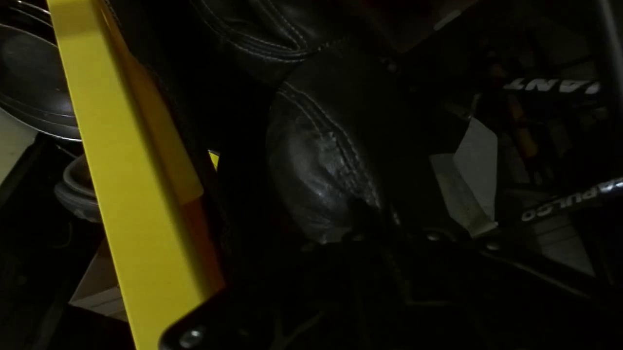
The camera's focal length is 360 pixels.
<question>Is point (84,300) at less than 200 centimeters from the camera?
a: No b: Yes</question>
<answer>b: Yes</answer>
<question>Give me the depth of point (524,137).
a: 78.5 centimeters b: 161.8 centimeters</question>
<answer>a: 78.5 centimeters</answer>
<question>Which is at less depth: point (558,226) or point (393,41)?
a: point (558,226) b: point (393,41)</question>
<answer>b: point (393,41)</answer>
<question>how about point (50,313), is it farther than 70 centimeters from the camera
a: No b: Yes</question>
<answer>b: Yes</answer>
<question>quick check: point (45,314) or point (492,138) closer to cam?
a: point (492,138) b: point (45,314)</question>
<answer>a: point (492,138)</answer>
<question>Measure how far point (524,137) and point (50,313) are from each other.
a: 181.9 centimeters b: 395.1 centimeters</question>
<answer>a: 181.9 centimeters</answer>
